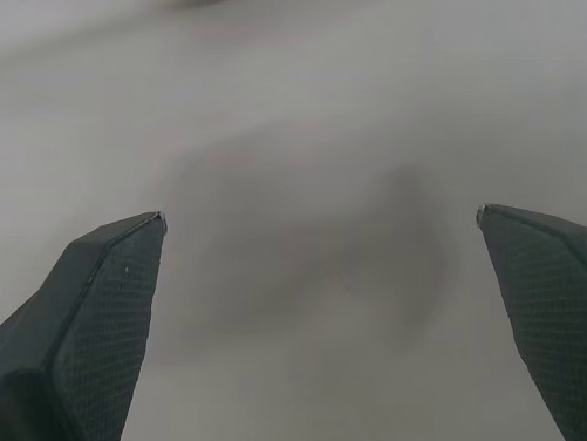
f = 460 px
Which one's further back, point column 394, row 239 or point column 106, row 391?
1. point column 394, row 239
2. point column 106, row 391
1

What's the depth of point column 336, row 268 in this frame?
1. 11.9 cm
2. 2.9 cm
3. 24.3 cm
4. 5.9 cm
1

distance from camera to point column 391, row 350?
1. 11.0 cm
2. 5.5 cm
1

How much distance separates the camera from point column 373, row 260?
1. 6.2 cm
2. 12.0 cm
2

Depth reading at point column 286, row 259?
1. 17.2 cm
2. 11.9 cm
2

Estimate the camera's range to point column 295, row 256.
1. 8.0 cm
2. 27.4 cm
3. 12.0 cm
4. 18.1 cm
3

